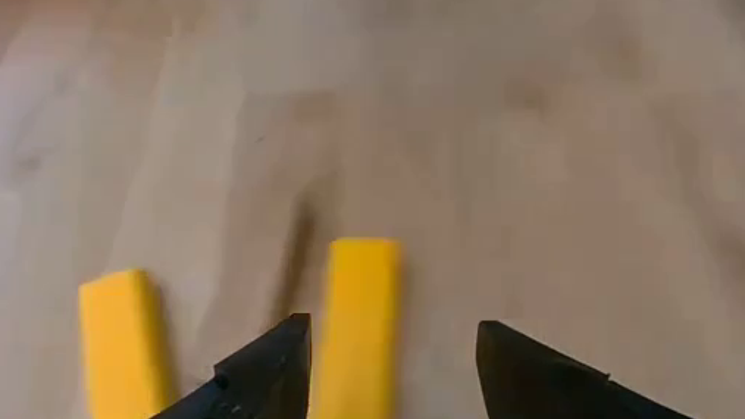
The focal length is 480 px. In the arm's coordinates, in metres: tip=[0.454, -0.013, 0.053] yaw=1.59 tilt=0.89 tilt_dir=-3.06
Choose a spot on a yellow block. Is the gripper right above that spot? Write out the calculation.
Yellow block: pixel (354, 374)
Where the gripper would land: (410, 403)
Offset right in the image ≈ -0.017 m
Offset up in the image ≈ 0.006 m
Image right, in the arm's axes = (cos(yaw), sin(yaw)) = (cos(1.59), sin(1.59)) = (-0.019, 1.000)
Image up, in the arm's axes = (-sin(yaw), cos(yaw)) = (-1.000, -0.019)
Move = offset right × image right + offset up × image up = -0.017 × (-0.019, 1.000) + 0.006 × (-1.000, -0.019) = (-0.006, -0.017) m
Target = tip + move = (0.454, -0.013) + (-0.006, -0.017) = (0.448, -0.030) m
Distance to move = √((-0.006)² + (-0.017)²) = 0.018 m
Lined up (within 0.02 m)? 0.018 < 0.02, so yes
